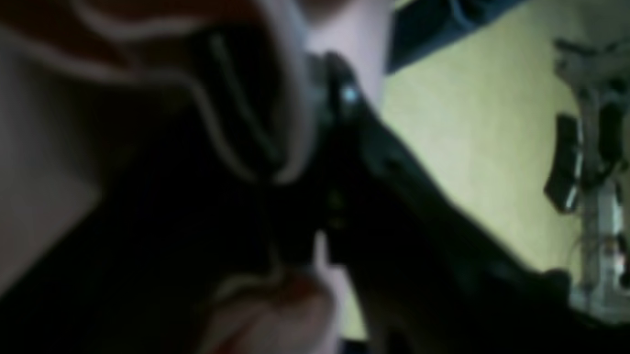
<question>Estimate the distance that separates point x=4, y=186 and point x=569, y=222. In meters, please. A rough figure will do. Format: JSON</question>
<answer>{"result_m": 1.8}</answer>
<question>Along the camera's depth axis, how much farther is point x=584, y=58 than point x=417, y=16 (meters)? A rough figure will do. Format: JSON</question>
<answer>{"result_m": 0.9}</answer>
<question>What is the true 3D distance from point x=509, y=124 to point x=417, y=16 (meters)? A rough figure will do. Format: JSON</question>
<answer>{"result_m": 0.8}</answer>
